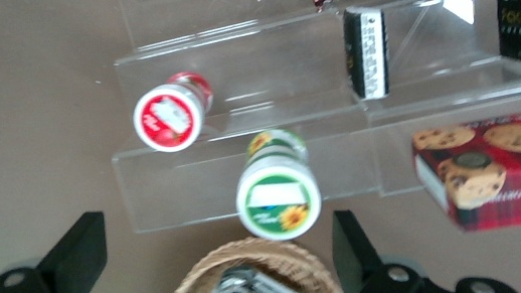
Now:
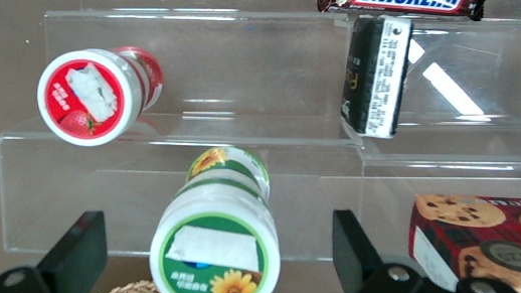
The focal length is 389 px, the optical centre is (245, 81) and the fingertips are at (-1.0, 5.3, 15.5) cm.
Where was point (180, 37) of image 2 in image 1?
[216, 56]
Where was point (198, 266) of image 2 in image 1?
[268, 208]
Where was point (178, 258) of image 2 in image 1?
[256, 206]
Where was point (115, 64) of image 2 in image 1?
[181, 93]
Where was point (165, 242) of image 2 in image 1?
[246, 198]
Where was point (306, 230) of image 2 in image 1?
[339, 174]
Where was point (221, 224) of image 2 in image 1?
[276, 180]
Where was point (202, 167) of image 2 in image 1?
[256, 148]
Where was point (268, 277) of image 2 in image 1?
[313, 206]
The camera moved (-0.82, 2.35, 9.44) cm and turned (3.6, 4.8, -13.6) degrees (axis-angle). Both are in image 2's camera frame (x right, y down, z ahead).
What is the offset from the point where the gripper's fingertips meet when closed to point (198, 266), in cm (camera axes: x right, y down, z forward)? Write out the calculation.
Match in image 1: (268, 208)
Lens distortion: small
With the camera's turn undone = (268, 208) rotated by (-3.6, -4.8, 13.6) degrees = (202, 234)
Disparity in y = 234 - 266 = -32 px
Pixels from centre = 234 - 81 = 153 px
Depth = (focal length * move down - pixels from centre * move ahead) / disparity = (389 * 2.35 - 153 * 9.44) / (-32) = (914.15 - 1444.32) / (-32) = -530.17 / (-32) = 16.6 cm
Right of the camera = (x - centre x) * depth / focal length = (198 - 245) * 16.6 / 389 = -2.0 cm
Down from the camera = (y - centre y) * depth / focal length = (266 - 81) * 16.6 / 389 = 7.9 cm
Offset = (right, down, depth) - fingertips = (-2.0, 7.9, 16.6) - (-1.0, 5.3, 15.5) = (-1.0, 2.6, 1.1) cm
Between the fingers? no
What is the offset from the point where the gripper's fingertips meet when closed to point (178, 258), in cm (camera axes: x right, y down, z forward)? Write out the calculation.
Match in image 1: (256, 206)
Lens distortion: small
With the camera's turn undone = (256, 206) rotated by (-3.6, -4.8, 13.6) degrees = (190, 229)
Disparity in y = 229 - 258 = -29 px
Pixels from centre = 229 - 81 = 148 px
Depth = (focal length * move down - pixels from centre * move ahead) / disparity = (389 * 2.35 - 148 * 9.44) / (-29) = (914.15 - 1397.12) / (-29) = -482.97 / (-29) = 16.7 cm
Right of the camera = (x - centre x) * depth / focal length = (178 - 245) * 16.7 / 389 = -2.9 cm
Down from the camera = (y - centre y) * depth / focal length = (258 - 81) * 16.7 / 389 = 7.6 cm
Offset = (right, down, depth) - fingertips = (-2.9, 7.6, 16.7) - (-1.0, 5.3, 15.5) = (-1.9, 2.3, 1.2) cm
Between the fingers? no
